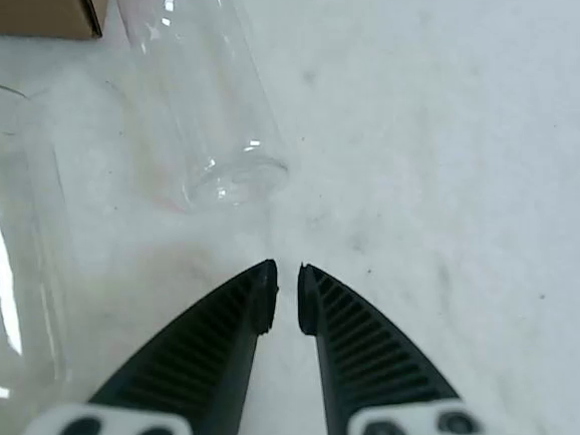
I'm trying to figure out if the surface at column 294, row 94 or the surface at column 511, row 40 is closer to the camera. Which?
surface at column 294, row 94

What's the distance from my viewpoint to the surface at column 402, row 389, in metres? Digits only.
0.09

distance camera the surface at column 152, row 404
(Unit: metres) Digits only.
0.08

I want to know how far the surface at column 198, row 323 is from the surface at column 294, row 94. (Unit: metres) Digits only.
0.12

